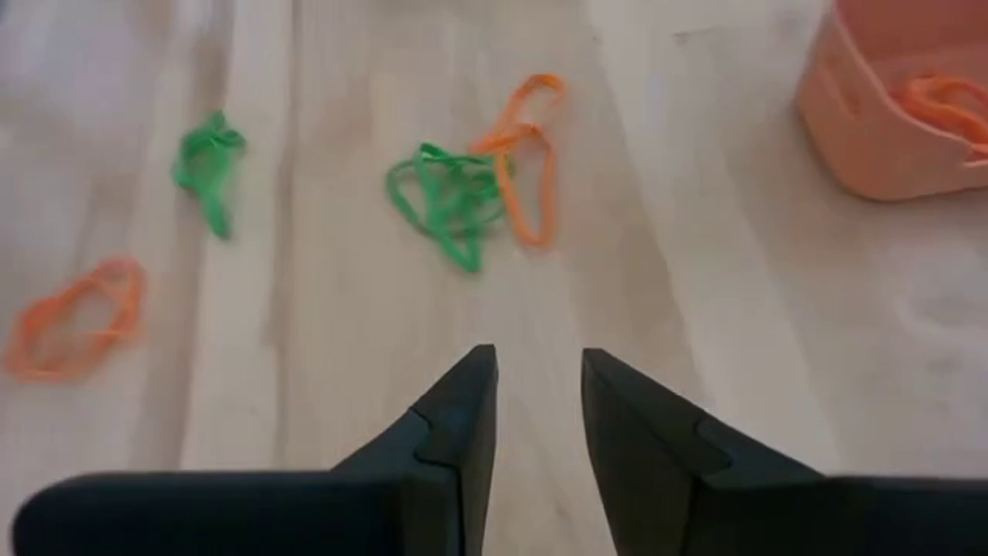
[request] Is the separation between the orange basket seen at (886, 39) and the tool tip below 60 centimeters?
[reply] yes
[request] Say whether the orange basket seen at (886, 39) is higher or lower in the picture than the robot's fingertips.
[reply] higher
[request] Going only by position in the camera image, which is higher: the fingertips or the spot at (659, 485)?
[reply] the fingertips
